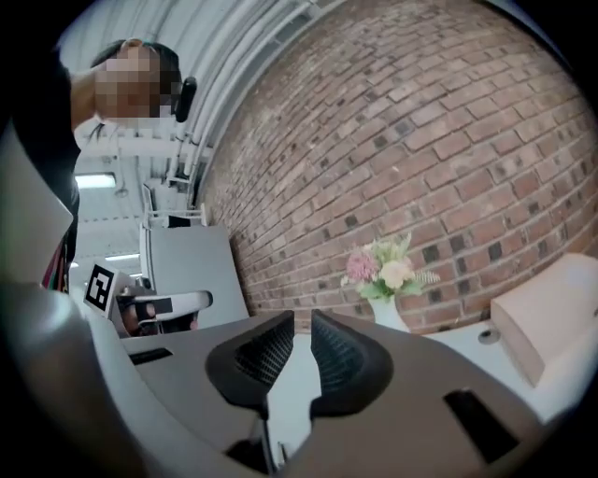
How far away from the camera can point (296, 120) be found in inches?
22.31

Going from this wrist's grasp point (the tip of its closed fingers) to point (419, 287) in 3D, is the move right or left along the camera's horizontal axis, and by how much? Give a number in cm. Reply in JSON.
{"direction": "right", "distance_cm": 23.5}

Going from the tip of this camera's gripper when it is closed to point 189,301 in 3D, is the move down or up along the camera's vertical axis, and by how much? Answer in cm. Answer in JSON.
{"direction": "down", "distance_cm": 3.2}

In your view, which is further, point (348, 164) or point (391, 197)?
point (348, 164)

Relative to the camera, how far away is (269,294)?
2.616ft

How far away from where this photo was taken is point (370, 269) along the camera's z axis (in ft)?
0.82

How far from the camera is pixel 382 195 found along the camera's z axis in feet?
1.26

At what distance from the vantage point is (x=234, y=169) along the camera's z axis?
1.01 metres

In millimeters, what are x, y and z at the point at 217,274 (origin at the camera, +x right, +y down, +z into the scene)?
(-547, 233, 819)

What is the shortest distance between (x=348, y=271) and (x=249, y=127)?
46.09 inches

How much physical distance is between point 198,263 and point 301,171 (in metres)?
0.80

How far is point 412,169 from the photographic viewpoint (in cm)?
31.8

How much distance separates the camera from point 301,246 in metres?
0.61

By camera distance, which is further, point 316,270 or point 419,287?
point 316,270

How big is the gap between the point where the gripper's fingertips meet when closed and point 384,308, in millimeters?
261

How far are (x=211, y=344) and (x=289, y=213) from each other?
614 millimetres

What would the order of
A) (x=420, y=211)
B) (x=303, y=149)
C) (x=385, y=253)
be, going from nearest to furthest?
1. (x=385, y=253)
2. (x=420, y=211)
3. (x=303, y=149)

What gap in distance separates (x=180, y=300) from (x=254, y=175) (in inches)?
32.71

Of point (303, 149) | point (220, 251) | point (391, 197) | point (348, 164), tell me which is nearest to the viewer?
point (391, 197)

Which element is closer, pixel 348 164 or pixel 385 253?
pixel 385 253

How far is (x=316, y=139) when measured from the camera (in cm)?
51.2

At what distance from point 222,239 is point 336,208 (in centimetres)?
82.5

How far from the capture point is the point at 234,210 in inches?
39.91

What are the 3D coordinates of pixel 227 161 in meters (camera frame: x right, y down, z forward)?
(-0.677, -0.711, 1.104)

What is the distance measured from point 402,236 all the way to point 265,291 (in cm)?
76.6

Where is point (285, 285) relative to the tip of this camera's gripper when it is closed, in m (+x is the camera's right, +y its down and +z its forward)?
(-0.077, 0.184, 0.591)

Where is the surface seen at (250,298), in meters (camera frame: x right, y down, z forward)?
(-0.375, 0.437, 0.961)
